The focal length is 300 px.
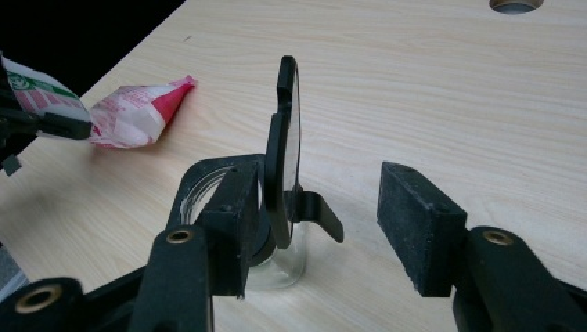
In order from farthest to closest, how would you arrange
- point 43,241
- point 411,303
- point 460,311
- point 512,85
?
1. point 43,241
2. point 512,85
3. point 411,303
4. point 460,311

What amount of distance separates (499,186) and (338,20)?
29.5 cm

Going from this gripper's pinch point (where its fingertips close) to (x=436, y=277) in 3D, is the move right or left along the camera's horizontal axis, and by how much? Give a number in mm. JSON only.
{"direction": "right", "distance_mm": 27}

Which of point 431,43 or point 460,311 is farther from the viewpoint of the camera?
point 431,43

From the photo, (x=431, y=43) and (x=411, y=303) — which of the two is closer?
(x=411, y=303)

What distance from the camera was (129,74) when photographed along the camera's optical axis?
1.616ft

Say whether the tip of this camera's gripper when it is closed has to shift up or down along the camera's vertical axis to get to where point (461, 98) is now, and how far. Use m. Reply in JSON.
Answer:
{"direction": "up", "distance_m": 0.069}

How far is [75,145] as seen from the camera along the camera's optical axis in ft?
1.389

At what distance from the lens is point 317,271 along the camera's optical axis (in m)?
0.232

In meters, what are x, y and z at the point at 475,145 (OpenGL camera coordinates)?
(0.154, 0.017, -0.251)

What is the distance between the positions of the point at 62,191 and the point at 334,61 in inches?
14.79

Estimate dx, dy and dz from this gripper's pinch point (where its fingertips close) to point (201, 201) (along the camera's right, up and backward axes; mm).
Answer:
(-73, -18, -98)

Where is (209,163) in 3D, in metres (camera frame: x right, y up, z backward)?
(-0.059, 0.001, -0.213)

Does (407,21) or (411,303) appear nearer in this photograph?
(411,303)

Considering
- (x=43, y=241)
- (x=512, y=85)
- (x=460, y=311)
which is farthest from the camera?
(x=43, y=241)

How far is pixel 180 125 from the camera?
38.0 cm

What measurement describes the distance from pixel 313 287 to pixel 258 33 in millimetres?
367

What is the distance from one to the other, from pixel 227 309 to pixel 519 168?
9.97 inches

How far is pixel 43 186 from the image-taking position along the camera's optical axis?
39.4 centimetres

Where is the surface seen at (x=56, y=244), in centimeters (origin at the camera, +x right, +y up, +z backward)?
(-26.1, -8.7, -32.9)

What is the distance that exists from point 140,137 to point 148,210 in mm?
85

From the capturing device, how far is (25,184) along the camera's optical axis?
0.406 m

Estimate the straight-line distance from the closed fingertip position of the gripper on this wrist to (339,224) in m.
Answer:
0.112

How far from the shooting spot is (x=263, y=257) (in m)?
0.174

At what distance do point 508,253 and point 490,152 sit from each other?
21.9cm

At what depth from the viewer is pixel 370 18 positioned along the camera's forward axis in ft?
1.276

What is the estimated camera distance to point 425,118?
281 mm
